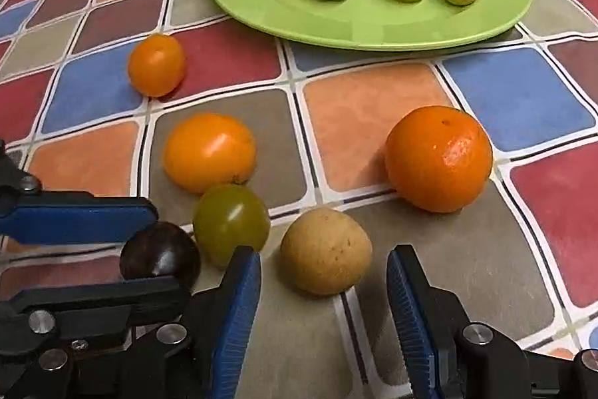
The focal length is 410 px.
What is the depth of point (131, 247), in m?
0.122
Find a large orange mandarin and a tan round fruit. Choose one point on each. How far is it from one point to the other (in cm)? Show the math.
Large orange mandarin: pixel (438, 157), depth ~ 13.3 cm
Tan round fruit: pixel (325, 252), depth ~ 12.1 cm
Gap in the image plane ~ 4.7 cm
Depth gap = 13.3 - 12.1 = 1.2 cm
Distance = sqrt(gap in the image plane**2 + depth gap**2) = sqrt(4.7**2 + 1.2**2) = 4.9 cm
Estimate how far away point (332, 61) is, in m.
0.214
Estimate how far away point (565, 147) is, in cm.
16.9
